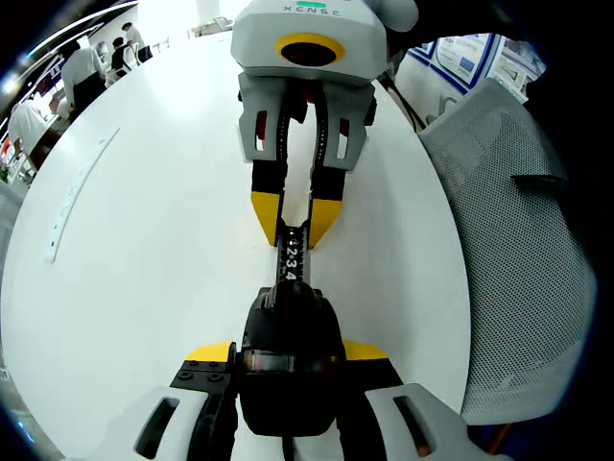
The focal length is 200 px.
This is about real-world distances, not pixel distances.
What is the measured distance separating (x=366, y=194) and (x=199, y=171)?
190 millimetres

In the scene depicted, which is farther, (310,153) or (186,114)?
(186,114)

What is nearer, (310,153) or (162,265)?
(162,265)

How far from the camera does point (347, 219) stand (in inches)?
7.33

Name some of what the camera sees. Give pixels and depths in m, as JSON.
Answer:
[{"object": "tape measure", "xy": [289, 331], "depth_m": 0.080}]

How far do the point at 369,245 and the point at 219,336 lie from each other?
15.3 cm

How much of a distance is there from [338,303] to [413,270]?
0.264 feet

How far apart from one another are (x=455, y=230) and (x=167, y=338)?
12.64 inches

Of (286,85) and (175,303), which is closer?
(286,85)

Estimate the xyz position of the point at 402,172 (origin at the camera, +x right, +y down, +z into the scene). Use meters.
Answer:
(0.127, -0.087, 0.214)

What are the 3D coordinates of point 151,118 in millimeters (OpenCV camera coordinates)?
(-304, -258, 275)

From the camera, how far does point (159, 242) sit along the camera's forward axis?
6.81 inches

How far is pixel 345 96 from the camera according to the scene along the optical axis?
99 mm

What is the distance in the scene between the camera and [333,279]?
165 mm

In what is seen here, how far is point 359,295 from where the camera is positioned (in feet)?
0.525

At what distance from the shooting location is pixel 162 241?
0.570ft

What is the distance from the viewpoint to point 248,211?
0.187m

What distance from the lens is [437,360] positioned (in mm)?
135
